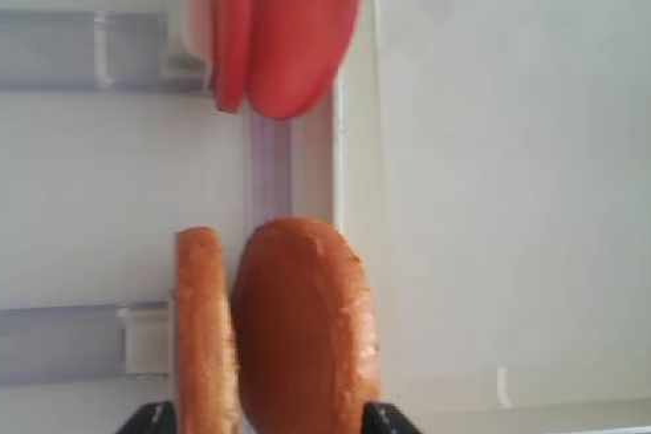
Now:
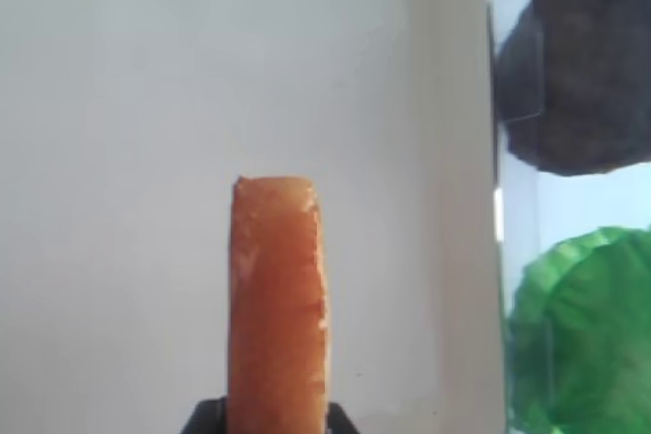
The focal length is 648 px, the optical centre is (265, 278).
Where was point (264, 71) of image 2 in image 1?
[611, 81]
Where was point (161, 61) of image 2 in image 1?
[536, 79]
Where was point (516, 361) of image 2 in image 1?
out of view
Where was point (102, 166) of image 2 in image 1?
[491, 151]
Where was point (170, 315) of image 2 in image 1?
[527, 254]
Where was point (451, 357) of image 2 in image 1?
out of view
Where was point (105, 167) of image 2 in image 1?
[492, 152]
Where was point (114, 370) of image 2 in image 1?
[487, 287]
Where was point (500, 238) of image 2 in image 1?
out of view
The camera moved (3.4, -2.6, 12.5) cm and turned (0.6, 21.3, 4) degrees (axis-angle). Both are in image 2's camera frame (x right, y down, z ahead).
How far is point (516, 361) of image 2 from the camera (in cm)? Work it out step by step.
Match in image 1: out of view, so can't triangulate
Estimated depth ~ 30.5 cm
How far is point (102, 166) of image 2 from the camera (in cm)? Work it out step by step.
Match in image 1: (491, 151)
Lens distortion: small
Without the rotation = (491, 151) rotated by (-0.6, -21.3, -4) degrees = (233, 158)
Parallax in x = 233 - 102 = 131 px
Pixels from centre = 233 - 265 = -32 px
Depth = (focal length * move right - pixels from centre * move ahead) / parallax = (648 * 3.4 - (-32) * 12.5) / 131 = (2203.2 - (-400)) / 131 = 2603.2 / 131 = 19.9 cm
